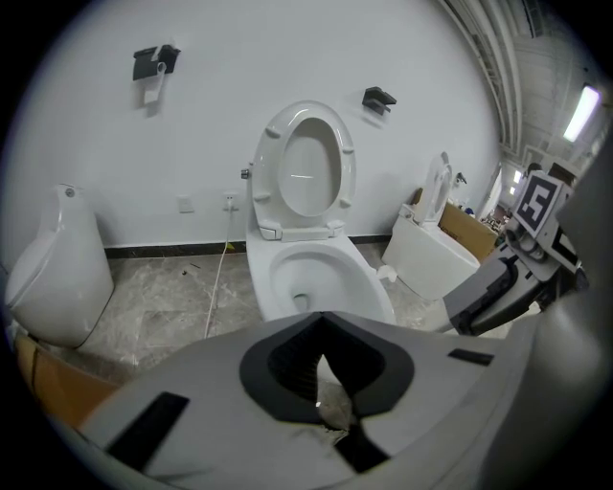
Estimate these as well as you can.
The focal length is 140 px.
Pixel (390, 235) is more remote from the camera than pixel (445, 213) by 47 centimeters.
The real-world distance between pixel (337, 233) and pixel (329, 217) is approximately 7 centimeters.
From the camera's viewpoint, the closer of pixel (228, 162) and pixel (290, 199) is pixel (290, 199).
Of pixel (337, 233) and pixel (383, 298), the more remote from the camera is pixel (337, 233).
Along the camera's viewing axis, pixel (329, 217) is 51 centimeters out.
